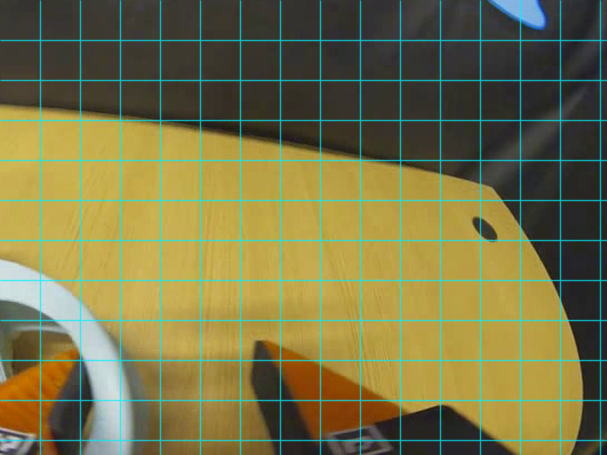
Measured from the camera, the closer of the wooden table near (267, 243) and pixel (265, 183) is the wooden table near (267, 243).
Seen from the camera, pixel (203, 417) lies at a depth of 20 cm.
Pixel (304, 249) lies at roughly 35 cm from the camera.
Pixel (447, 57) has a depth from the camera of 42 cm.
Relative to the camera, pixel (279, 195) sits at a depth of 40 cm.
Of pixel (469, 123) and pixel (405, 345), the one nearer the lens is pixel (405, 345).
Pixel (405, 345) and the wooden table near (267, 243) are 18 cm apart.
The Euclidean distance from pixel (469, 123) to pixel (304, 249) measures 40 cm.
